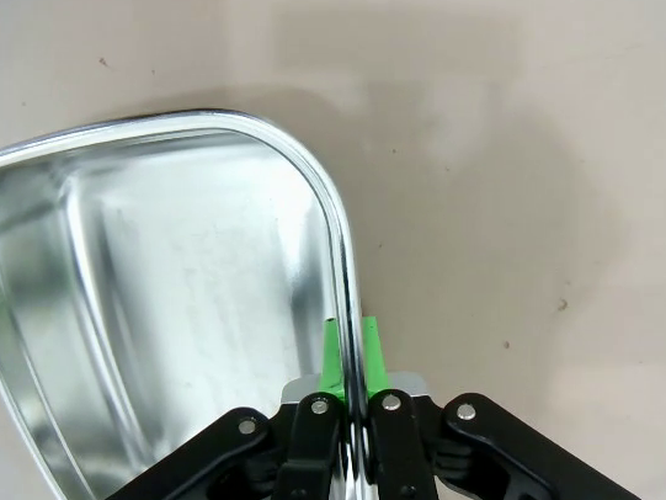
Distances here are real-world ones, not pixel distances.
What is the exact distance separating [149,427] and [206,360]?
5.1 cm

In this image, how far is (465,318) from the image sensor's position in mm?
158

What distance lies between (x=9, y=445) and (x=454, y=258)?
0.298 m

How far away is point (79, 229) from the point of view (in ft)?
0.503

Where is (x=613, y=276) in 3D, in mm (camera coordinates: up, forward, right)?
(-10, 146, 105)

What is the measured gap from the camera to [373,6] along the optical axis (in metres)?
0.125

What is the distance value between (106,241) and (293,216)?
73 millimetres

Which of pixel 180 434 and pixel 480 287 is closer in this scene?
pixel 480 287

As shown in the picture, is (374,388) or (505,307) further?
(505,307)

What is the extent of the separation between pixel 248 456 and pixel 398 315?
0.083 metres

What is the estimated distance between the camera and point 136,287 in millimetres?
158

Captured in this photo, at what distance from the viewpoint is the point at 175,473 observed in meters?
0.083

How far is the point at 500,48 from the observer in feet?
0.409

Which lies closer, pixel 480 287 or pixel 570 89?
pixel 570 89

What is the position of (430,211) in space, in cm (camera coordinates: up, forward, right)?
(1.3, 14.6, 3.2)

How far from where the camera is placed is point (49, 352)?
6.31 inches

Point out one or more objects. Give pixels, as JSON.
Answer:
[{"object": "wall", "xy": [339, 251]}]

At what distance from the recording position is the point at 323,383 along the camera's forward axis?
0.385 ft
